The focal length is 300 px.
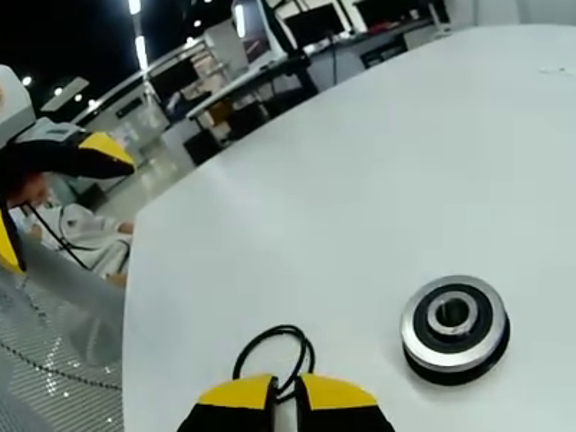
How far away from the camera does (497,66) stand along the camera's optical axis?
342mm

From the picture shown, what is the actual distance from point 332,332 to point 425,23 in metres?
2.419

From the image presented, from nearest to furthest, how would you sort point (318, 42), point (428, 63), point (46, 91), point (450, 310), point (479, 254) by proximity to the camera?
point (450, 310) < point (479, 254) < point (428, 63) < point (318, 42) < point (46, 91)

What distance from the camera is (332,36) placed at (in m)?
2.243

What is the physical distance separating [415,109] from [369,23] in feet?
9.772

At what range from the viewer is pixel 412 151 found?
0.802 feet

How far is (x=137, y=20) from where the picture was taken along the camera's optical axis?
9.501ft

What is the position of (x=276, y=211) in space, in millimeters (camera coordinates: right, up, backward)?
(-10, 4, -265)

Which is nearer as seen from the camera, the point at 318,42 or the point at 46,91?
the point at 318,42

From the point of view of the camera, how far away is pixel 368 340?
0.125 meters

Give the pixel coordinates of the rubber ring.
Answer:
(273,352)

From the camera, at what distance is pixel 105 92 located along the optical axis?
12.976ft

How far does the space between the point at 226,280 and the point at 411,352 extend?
0.149m

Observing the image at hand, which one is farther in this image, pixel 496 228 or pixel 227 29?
pixel 227 29

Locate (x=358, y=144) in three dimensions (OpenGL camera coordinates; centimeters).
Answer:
(7.4, 7.6, -30.8)

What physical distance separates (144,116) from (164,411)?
15.262ft

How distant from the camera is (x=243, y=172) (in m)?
0.400

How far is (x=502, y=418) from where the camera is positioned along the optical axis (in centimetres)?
6.8
